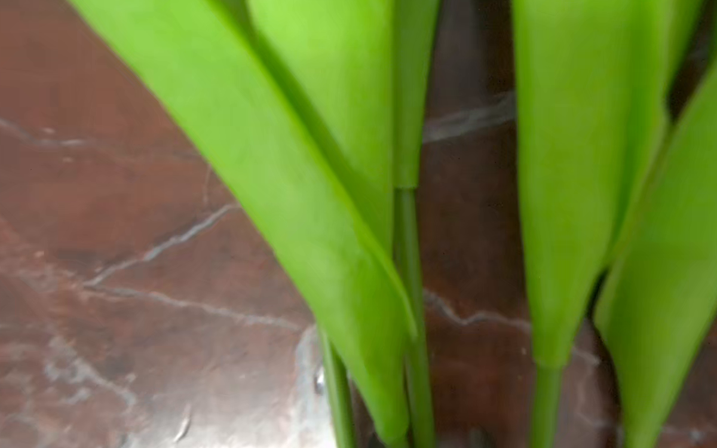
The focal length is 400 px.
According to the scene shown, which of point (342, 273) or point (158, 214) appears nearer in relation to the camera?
point (342, 273)

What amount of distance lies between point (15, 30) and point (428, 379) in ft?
0.367

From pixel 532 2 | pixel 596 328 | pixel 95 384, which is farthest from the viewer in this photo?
pixel 95 384

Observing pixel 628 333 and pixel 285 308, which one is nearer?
pixel 628 333

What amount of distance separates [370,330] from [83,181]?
7.4 centimetres

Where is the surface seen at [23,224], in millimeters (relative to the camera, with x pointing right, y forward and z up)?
(-74, 105, 0)

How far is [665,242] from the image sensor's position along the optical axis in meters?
0.063

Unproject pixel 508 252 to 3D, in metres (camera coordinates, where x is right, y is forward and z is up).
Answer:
(0.033, 0.085, -0.006)

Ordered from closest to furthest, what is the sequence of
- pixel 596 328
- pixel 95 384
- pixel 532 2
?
pixel 532 2, pixel 596 328, pixel 95 384

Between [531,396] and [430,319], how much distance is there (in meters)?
0.029

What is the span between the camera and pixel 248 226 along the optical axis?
95 millimetres

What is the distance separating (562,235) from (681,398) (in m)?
0.057

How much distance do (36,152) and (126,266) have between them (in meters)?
0.029

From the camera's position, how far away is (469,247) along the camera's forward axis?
8.6 centimetres

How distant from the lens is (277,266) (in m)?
0.095

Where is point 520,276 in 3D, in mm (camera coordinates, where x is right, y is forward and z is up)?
(36, 85, -11)

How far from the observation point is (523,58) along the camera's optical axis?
59mm

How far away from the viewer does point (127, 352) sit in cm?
10.6

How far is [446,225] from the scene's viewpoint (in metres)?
0.086

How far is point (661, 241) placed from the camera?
0.064 meters

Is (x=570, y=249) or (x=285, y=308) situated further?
(x=285, y=308)

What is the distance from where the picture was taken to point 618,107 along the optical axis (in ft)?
0.183

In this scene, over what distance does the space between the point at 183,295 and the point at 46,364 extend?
0.126 ft
